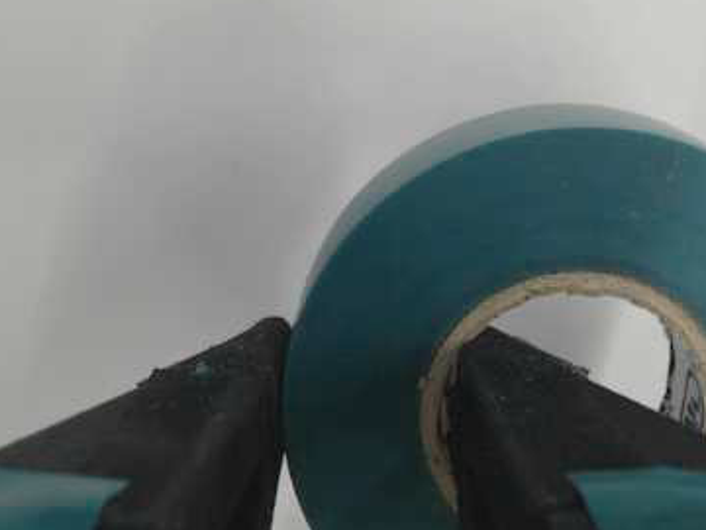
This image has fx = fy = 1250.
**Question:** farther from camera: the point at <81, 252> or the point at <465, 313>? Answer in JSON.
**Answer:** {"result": "point at <81, 252>"}

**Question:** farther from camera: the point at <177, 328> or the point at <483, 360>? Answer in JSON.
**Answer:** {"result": "point at <177, 328>"}

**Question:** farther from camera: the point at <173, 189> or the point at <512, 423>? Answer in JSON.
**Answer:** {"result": "point at <173, 189>"}

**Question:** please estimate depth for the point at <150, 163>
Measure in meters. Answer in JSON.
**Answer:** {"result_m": 0.201}

